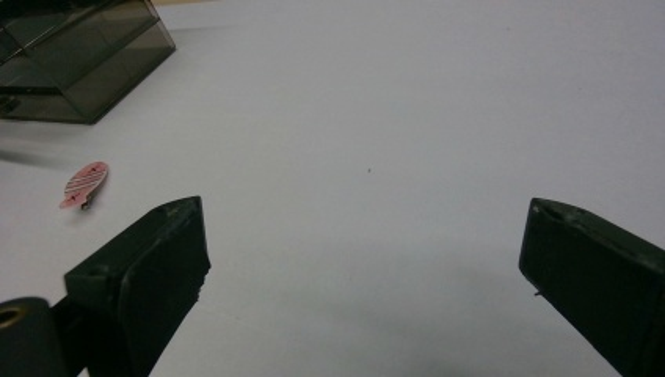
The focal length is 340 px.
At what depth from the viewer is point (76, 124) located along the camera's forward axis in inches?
12.23

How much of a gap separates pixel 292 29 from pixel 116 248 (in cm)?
33.0

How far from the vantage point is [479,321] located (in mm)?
130

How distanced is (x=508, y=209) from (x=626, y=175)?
0.186 ft

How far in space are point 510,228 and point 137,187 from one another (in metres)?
0.226

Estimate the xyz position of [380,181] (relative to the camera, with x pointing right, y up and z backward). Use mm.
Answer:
(26, 3, -187)

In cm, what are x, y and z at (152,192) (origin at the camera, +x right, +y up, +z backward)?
(-11.7, -0.3, -22.3)

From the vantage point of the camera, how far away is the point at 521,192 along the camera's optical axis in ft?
0.536

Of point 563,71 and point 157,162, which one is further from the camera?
point 157,162

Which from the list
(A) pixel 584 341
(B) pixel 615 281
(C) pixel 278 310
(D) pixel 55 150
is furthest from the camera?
(D) pixel 55 150

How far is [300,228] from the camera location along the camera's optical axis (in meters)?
0.177

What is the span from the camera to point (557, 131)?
0.183 meters

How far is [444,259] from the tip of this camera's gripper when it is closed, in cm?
6.0

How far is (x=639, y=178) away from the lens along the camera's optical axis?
0.155m

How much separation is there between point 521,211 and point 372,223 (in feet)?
0.226

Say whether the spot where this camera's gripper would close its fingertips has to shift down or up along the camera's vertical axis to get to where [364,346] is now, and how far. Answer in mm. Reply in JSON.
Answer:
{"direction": "down", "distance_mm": 55}

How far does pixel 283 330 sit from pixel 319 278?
2.7cm

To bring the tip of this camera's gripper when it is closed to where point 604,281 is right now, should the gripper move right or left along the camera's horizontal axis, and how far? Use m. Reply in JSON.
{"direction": "right", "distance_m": 0.045}

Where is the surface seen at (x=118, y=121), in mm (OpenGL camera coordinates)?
(-186, 58, -296)

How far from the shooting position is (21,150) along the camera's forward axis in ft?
0.984

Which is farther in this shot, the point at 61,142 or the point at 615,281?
the point at 61,142

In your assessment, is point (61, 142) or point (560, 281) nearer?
point (560, 281)

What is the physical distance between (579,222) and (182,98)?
0.304m

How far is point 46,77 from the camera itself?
26.7 centimetres

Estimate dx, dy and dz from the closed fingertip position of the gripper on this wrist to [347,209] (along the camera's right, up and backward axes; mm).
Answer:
(-1, -5, -67)

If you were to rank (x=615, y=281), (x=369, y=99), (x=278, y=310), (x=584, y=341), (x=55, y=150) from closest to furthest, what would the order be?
(x=615, y=281) < (x=584, y=341) < (x=278, y=310) < (x=369, y=99) < (x=55, y=150)

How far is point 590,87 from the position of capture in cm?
19.9
